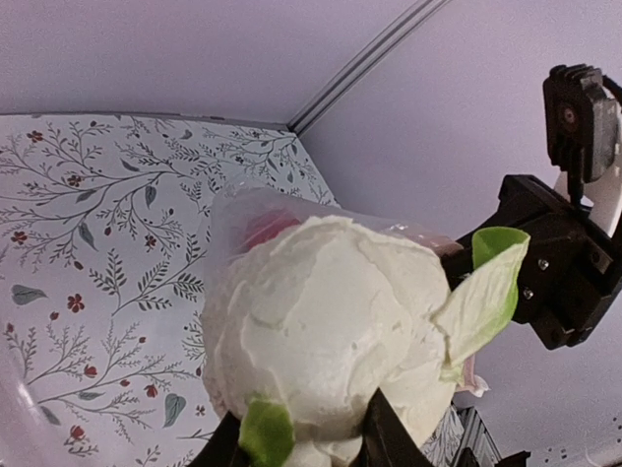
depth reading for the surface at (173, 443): 9 in.
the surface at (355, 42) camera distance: 22 in.
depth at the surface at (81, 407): 8 in.
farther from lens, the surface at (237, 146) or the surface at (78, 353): The surface at (237, 146).
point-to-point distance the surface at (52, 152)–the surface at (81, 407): 10 in.
